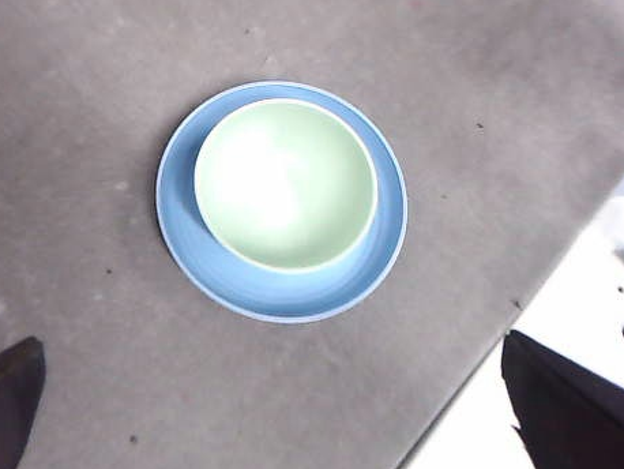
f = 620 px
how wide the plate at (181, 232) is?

20.0 centimetres

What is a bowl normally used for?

A bowl is normally used for holding food such as soup or cereal.

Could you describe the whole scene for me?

A pale green bowl sits on a blue plate, which rests on a grey surface with a few small dark specks. Dark gripper fingers show at the lower left and lower right. A bright white area lies beyond the edge of the surface on the right.

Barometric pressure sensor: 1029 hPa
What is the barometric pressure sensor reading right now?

The barometric pressure sensor reads 1029 hPa.

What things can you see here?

I can see a pale green bowl, a blue plate, a grey surface and dark gripper fingers at the edges.

